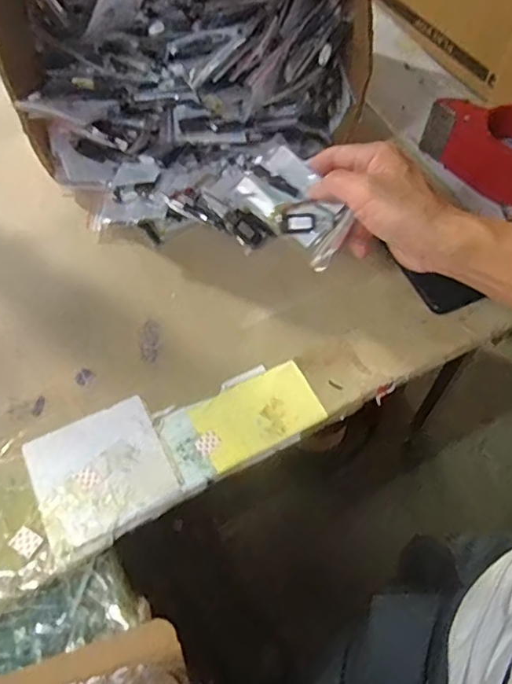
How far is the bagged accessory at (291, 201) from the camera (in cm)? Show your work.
Edge pixels: (251, 160), (342, 244)
Real size ≈ 10.5 cm
Size in pixels = √((342 - 251)² + (244 - 160)²) = 124 px
Focal length ≈ 560 px
Distance = focal length × real size / size in pixels = 560 × 10.5 / 124 = 47.4 cm
